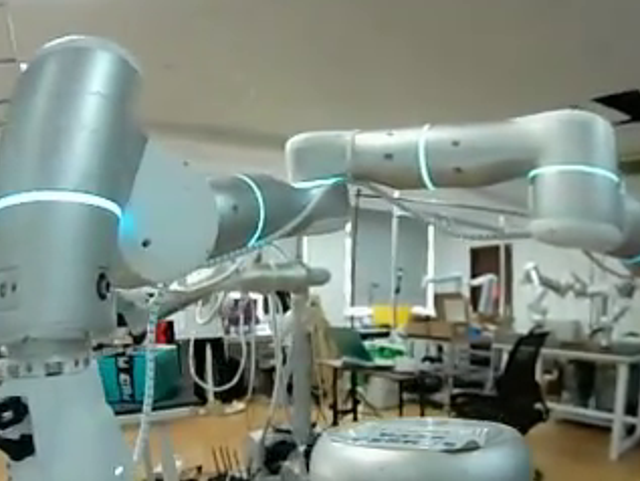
How far apart are the surface at <366, 239> and the surface at <404, 362> in real space, point to point (meters)? Just the number. 3.03
Report the depth value at the surface at <534, 336>. I need it in meters. Just the number. 2.02
Of the two, the surface at <221, 156> and the surface at <366, 239>, which is closest to the camera? surface at <221, 156>
What's the length of the vector from the surface at <221, 156> to the surface at <534, 336> (meters)? Just the number. 3.35
Distance of the surface at <332, 122> from camera < 9 meters? (Y/N) Y
Camera-wise, the surface at <404, 362> or the surface at <130, 364>, which is closer? surface at <130, 364>
